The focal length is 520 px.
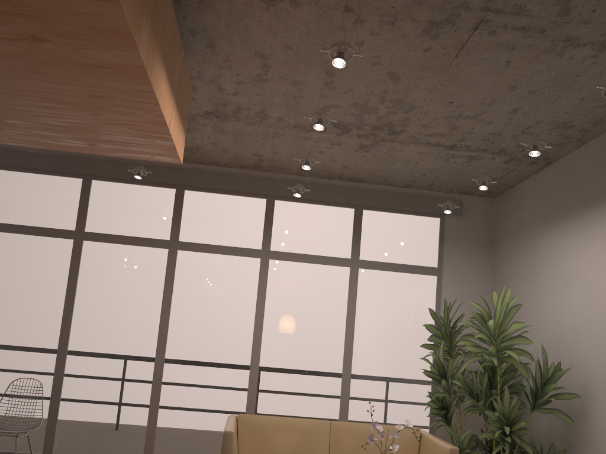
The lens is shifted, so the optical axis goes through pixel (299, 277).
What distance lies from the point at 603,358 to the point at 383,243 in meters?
2.62

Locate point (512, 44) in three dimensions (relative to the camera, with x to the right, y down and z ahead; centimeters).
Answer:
(131, -144, 321)

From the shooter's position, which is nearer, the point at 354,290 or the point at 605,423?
the point at 605,423

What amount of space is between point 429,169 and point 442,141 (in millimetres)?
747

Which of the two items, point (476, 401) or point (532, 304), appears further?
point (532, 304)

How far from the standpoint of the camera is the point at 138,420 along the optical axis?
5.52 m

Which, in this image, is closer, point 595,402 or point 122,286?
point 595,402

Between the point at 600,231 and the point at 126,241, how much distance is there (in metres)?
4.59

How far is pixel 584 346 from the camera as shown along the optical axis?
427 centimetres

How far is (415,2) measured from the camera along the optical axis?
291 cm

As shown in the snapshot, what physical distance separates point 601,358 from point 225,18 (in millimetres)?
3669

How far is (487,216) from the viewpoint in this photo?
617cm

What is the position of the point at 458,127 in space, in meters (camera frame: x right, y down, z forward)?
(1.35, -1.27, 4.42)

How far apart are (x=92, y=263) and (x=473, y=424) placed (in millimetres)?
4569

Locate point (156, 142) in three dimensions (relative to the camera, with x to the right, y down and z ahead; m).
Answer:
(-0.88, -0.84, 3.23)

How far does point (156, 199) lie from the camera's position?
5833 mm

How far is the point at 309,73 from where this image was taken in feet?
12.4

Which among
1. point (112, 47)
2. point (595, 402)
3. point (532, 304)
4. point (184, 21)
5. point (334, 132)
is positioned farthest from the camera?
point (532, 304)

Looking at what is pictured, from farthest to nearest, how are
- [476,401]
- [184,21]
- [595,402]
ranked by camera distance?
[476,401] → [595,402] → [184,21]

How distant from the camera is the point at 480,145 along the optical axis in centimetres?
475

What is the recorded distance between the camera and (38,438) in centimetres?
541

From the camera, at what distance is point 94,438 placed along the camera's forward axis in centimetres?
546

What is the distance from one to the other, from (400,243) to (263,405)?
2396 mm
